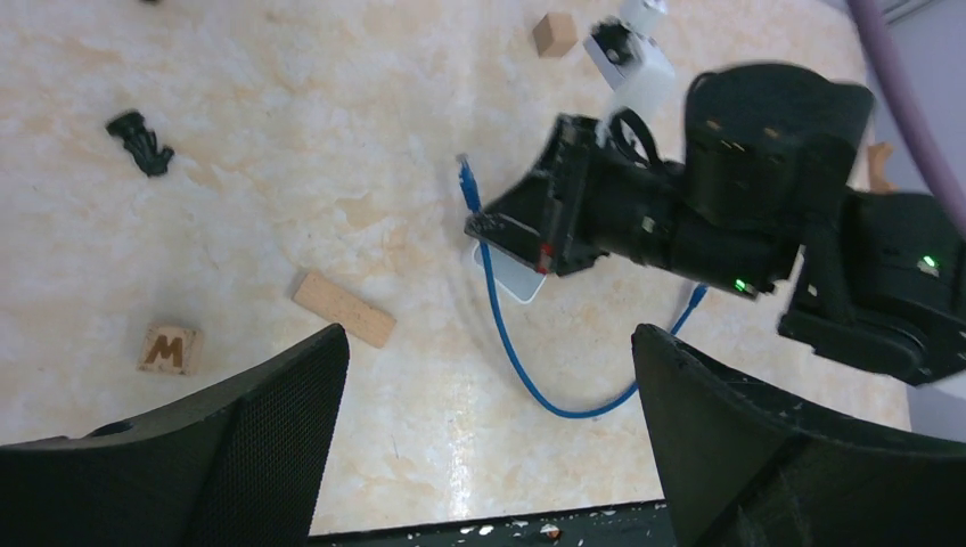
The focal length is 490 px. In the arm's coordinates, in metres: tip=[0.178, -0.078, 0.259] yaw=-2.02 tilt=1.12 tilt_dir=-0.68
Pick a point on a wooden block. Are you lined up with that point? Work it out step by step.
Wooden block: at (320, 296)
Where the gripper would land if lowered vertically: (346, 357)
Offset right in the image ≈ -0.024 m
Offset up in the image ≈ 0.044 m
Image right, in the arm's axes = (cos(yaw), sin(yaw)) = (cos(-2.02), sin(-2.02)) = (-0.434, -0.901)
Image up, in the arm's axes = (-sin(yaw), cos(yaw)) = (0.901, -0.434)
Move = offset right × image right + offset up × image up = -0.024 × (-0.434, -0.901) + 0.044 × (0.901, -0.434) = (0.050, 0.003) m
New position = tip + move = (0.178, -0.078) + (0.050, 0.003) = (0.228, -0.075) m
Length of the move = √(0.050² + 0.003²) = 0.050 m
Lined up (within 0.02 m)? 0.050 ≥ 0.02, so no
